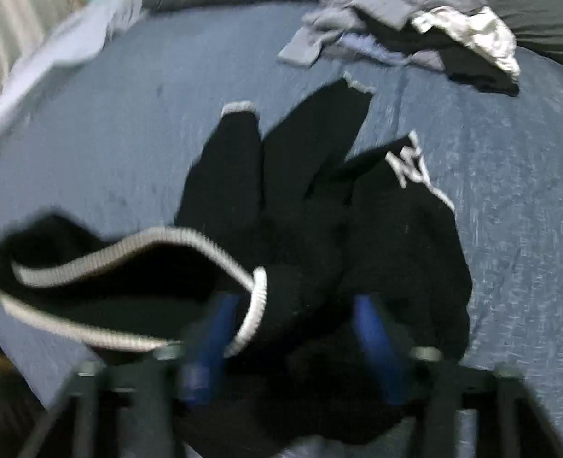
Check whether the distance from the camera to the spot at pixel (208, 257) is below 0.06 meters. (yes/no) No
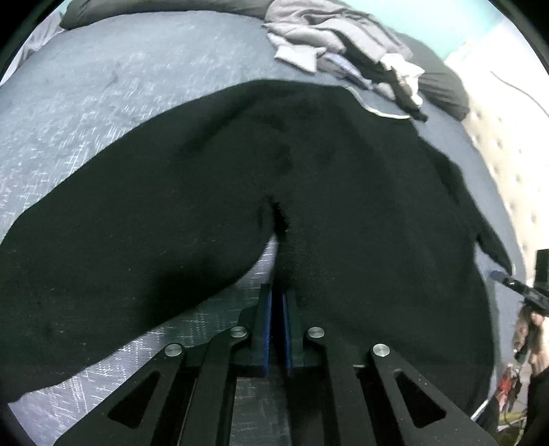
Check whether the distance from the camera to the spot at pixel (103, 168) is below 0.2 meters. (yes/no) Yes
